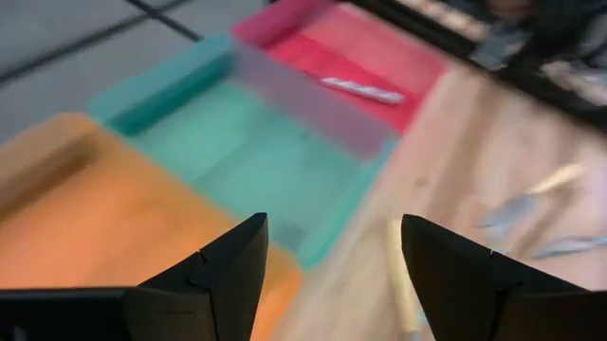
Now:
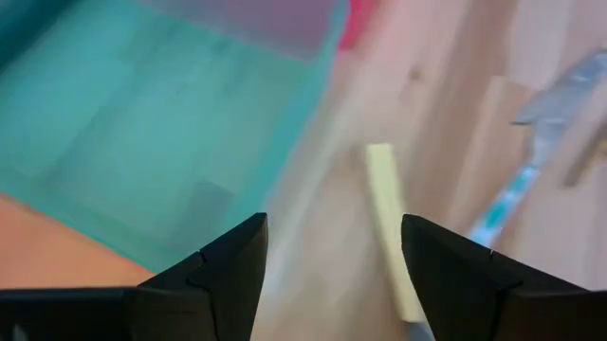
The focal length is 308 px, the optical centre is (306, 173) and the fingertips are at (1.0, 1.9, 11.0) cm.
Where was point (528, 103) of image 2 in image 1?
[487, 214]
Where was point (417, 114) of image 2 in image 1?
[420, 206]
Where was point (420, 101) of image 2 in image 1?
[422, 199]
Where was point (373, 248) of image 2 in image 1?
[387, 286]
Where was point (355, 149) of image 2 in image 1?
[382, 220]
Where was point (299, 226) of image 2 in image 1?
[344, 264]
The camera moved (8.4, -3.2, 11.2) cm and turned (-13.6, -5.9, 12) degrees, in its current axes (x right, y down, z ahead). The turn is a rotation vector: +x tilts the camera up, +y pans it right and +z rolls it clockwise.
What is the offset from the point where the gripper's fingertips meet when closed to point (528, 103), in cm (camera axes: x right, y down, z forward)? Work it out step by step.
Same point in image 1: (487, 214)
Lens distortion: small
Without the rotation = (487, 214) rotated by (13.6, 5.9, -12) degrees = (532, 96)
Disparity in y = 96 - 103 = -7 px, too small to triangulate
Estimated depth ≈ 22.9 cm
Right of the camera ≈ 16.7 cm
Down from the camera ≈ -5.3 cm
Offset = (right, down, depth) - fingertips = (16.7, -5.3, 22.9) - (1.0, 1.9, 11.0) = (15.7, -7.2, 11.9) cm
Between the fingers? no
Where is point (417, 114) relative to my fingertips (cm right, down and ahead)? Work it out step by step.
Same point in image 1: (420, 206)
Lens distortion: small
Without the rotation = (420, 206) rotated by (13.6, 5.9, -12) degrees = (456, 103)
Disparity in x = 456 - 417 = 39 px
Pixels from centre = 456 - 306 = 150 px
Depth = (focal length × move right - pixels from centre × move ahead) / disparity = (308 × 8.4 - 150 × 11.2) / 39 = (2587.2 - 1680) / 39 = 907.2 / 39 = 23.3 cm
Right of the camera = (x - centre x) × depth / focal length = (417 - 306) × 23.3 / 308 = 8.4 cm
Down from the camera = (y - centre y) × depth / focal length = (114 - 173) × 23.3 / 308 = -4.5 cm
Offset = (right, down, depth) - fingertips = (8.4, -4.5, 23.3) - (1.0, 1.9, 11.0) = (7.4, -6.4, 12.3) cm
Between the fingers? no
